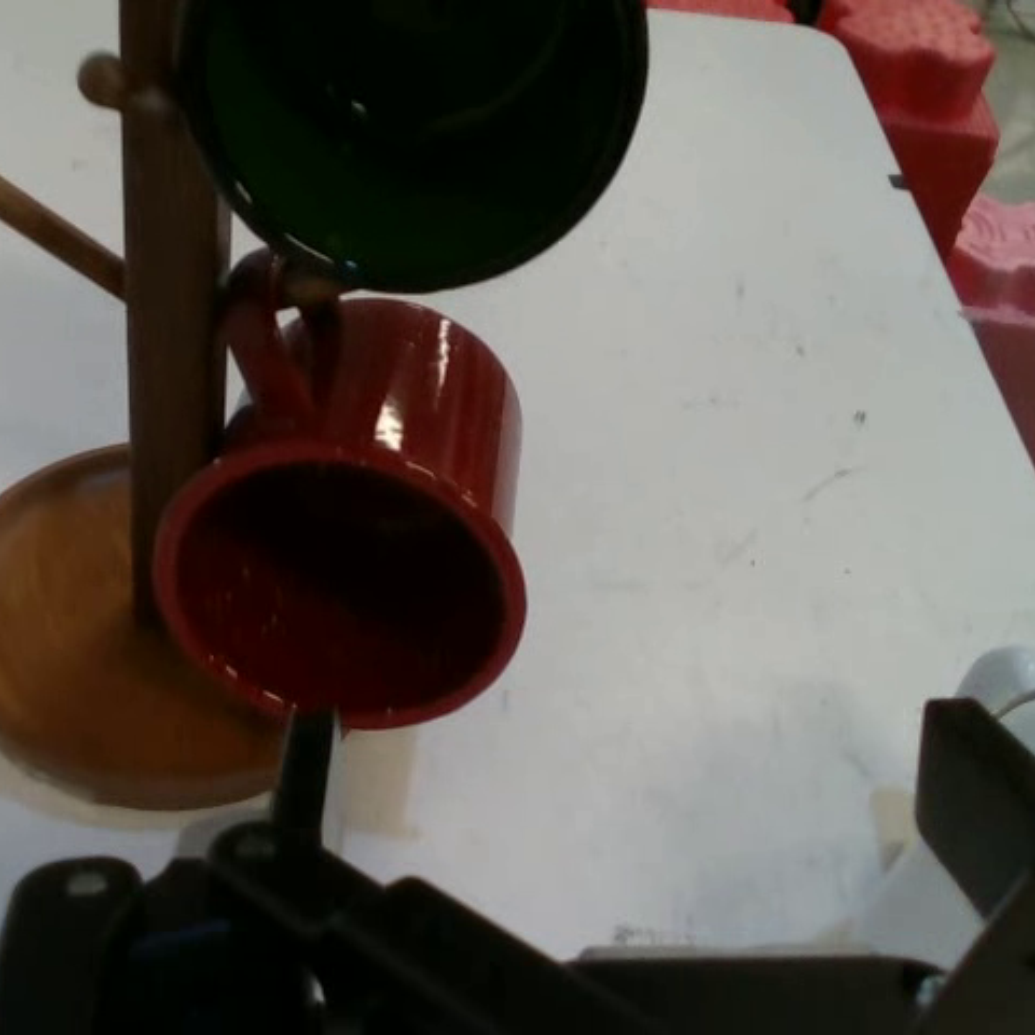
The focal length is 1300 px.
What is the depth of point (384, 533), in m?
0.43
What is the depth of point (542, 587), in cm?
47.1
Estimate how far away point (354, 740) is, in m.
0.41
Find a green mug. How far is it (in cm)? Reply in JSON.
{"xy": [417, 132], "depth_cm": 33.0}
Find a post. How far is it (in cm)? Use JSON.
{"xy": [171, 324], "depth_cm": 33.1}
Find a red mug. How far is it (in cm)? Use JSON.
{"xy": [354, 542], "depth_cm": 43.4}
